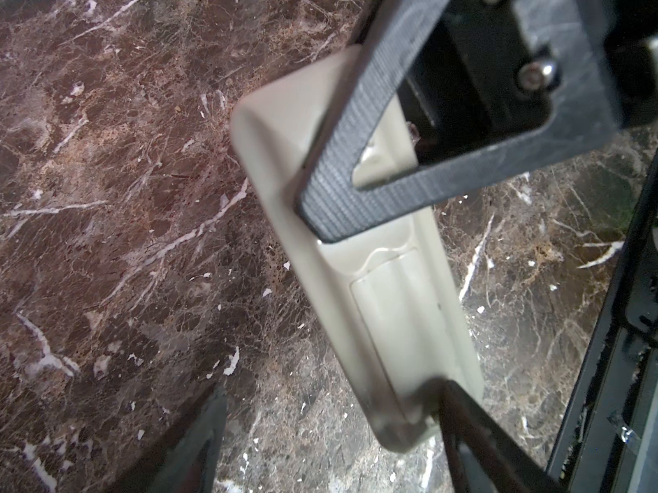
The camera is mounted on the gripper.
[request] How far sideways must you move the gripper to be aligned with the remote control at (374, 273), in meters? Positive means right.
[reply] 0.014
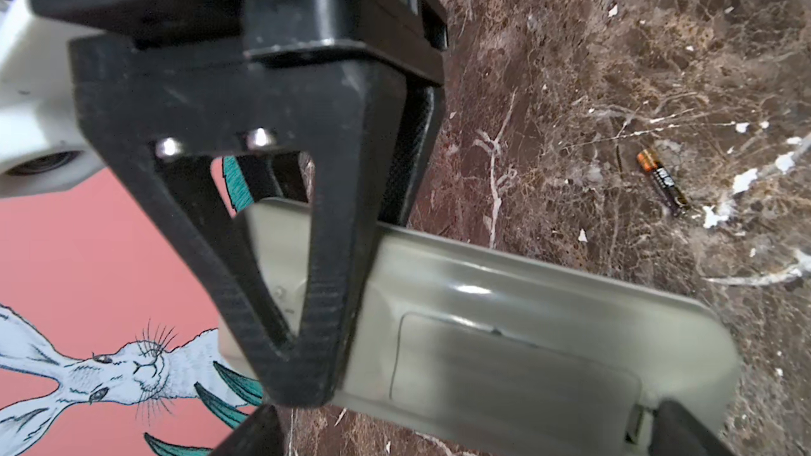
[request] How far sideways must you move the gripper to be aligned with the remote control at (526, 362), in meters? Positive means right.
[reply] 0.015
